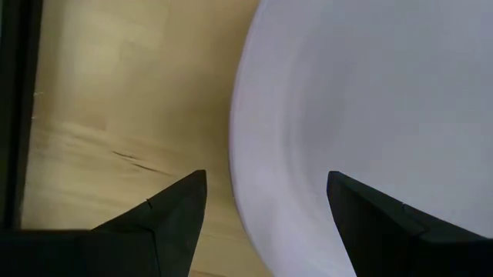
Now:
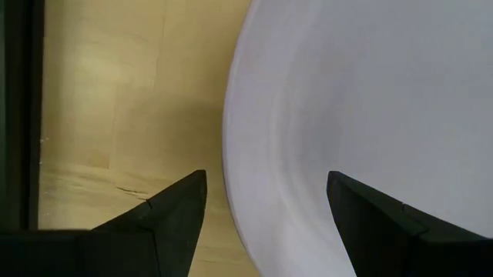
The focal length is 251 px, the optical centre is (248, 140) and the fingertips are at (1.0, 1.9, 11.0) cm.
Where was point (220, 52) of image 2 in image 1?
[231, 27]
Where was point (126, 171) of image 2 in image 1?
[124, 135]
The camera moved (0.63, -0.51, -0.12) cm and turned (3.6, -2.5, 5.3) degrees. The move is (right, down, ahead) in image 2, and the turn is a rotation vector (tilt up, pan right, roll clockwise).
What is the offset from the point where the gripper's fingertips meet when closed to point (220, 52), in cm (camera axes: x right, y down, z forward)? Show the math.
Same point in image 1: (231, 27)
Lens distortion: small
With the camera's turn undone = (231, 27) rotated by (-3.6, 2.5, -5.3) degrees = (233, 47)
Shift in x = 233 - 220 = 13 px
Pixels from centre = 233 - 248 = -15 px
Depth = (focal length * move right - pixels from centre * move ahead) / shift = (251 * 0.63 - (-15) * (-0.12)) / 13 = (158.13 - 1.8) / 13 = 156.33 / 13 = 12.0 cm
Right of the camera = (x - centre x) * depth / focal length = (220 - 248) * 12.0 / 251 = -1.3 cm
Down from the camera = (y - centre y) * depth / focal length = (52 - 140) * 12.0 / 251 = -4.2 cm
Offset = (right, down, depth) - fingertips = (-1.3, -4.2, 12.0) - (1.0, 1.9, 11.0) = (-2.3, -6.1, 1.0) cm
Between the fingers? no
